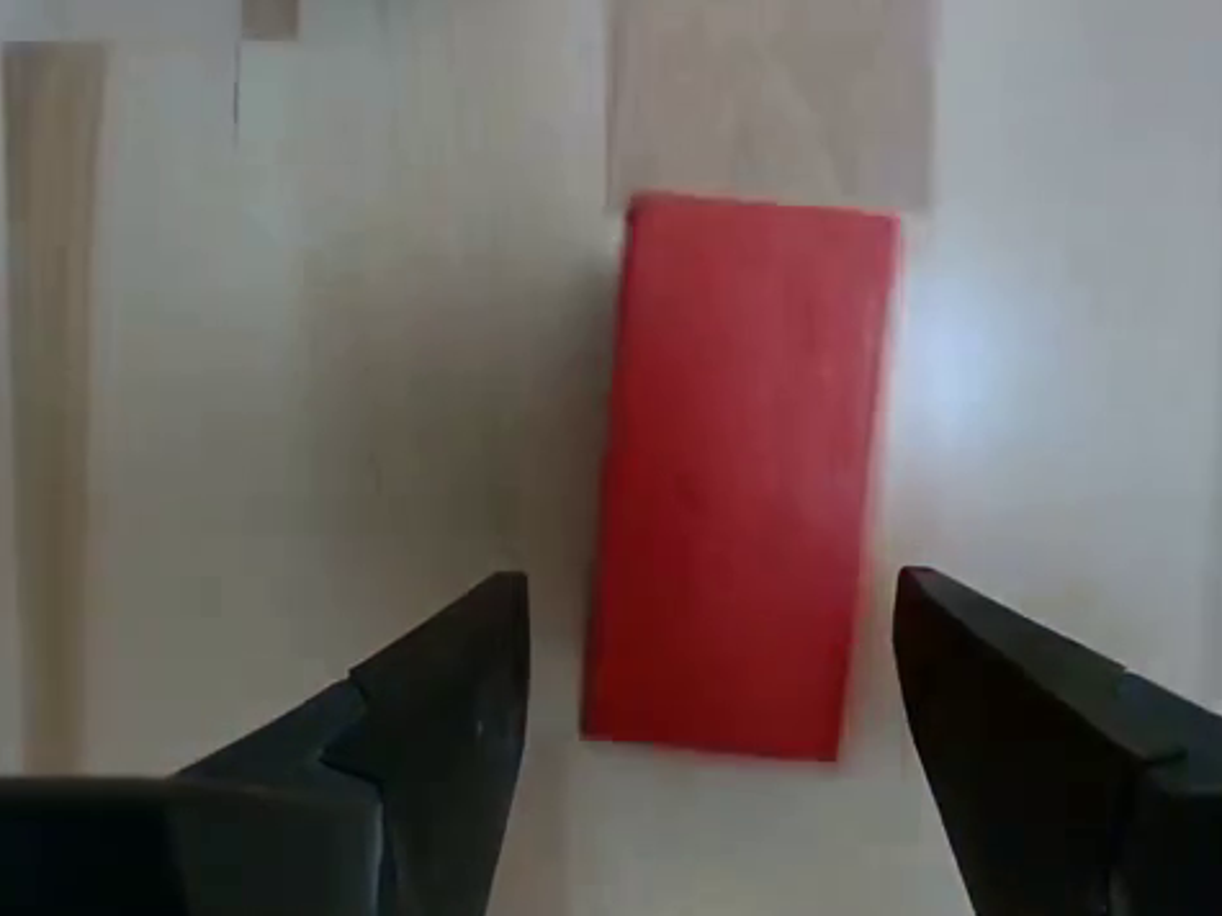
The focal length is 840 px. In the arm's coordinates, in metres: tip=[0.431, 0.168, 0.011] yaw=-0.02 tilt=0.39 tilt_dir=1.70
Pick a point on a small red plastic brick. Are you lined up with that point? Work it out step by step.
Small red plastic brick: pixel (739, 477)
Going straight down, the gripper lands at: (702, 609)
Error right in the picture ≈ 0.003 m
Error up in the picture ≈ 0.017 m
Picture right, in the arm's axes = (cos(yaw), sin(yaw)) = (cos(-0.02), sin(-0.02)) = (1.000, -0.020)
Picture up, in the arm's axes = (-sin(yaw), cos(yaw)) = (0.020, 1.000)
Move = error right × picture right + error up × picture up = 0.003 × (1.000, -0.020) + 0.017 × (0.020, 1.000) = (0.003, 0.017) m
New position = tip + move = (0.431, 0.168) + (0.003, 0.017) = (0.434, 0.185) m
Length of the move = √(0.003² + 0.017²) = 0.017 m
Lined up (within 0.02 m)? 0.017 < 0.02, so yes
